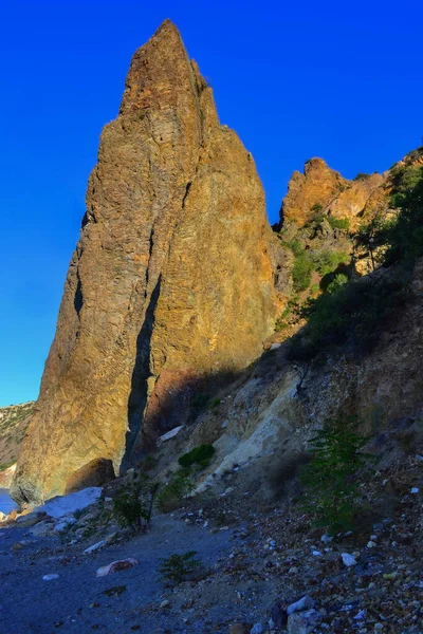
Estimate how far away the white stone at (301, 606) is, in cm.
518.8
